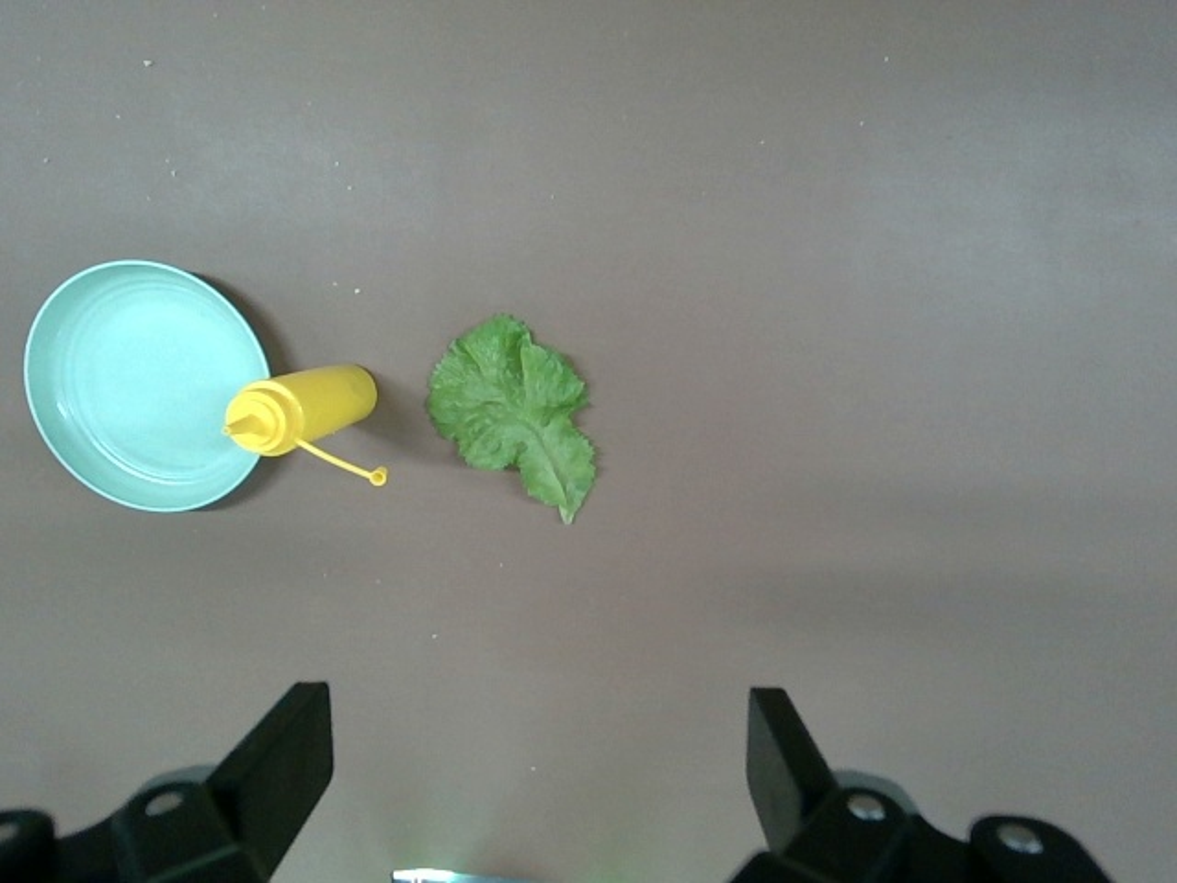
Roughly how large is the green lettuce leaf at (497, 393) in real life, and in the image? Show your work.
Physical span ≈ 14.0 cm
Opposite edges: (442, 360), (594, 453)
Span in the image = √((594 - 442)² + (453 - 360)²) = 178 px
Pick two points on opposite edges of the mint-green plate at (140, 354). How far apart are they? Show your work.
Physical span ≈ 19.8 cm
Opposite edges: (130, 506), (157, 263)
Span in the image = √((157 - 130)² + (506 - 263)²) = 244 px
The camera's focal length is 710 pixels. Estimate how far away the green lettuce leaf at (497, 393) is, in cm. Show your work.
Depth = focal length · physical span / span in the image = 710 · 14.0 / 178 = 55.8 cm
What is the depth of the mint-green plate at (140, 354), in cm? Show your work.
Depth = focal length · physical span / span in the image = 710 · 19.8 / 244 = 57.6 cm
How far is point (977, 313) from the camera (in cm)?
53.8
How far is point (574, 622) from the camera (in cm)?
60.3
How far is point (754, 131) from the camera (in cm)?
52.0
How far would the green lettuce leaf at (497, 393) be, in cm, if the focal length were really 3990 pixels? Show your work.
Depth = focal length · physical span / span in the image = 3990 · 14.0 / 178 = 313.8 cm
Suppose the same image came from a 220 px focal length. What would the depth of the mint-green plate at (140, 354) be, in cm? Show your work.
Depth = focal length · physical span / span in the image = 220 · 19.8 / 244 = 17.9 cm
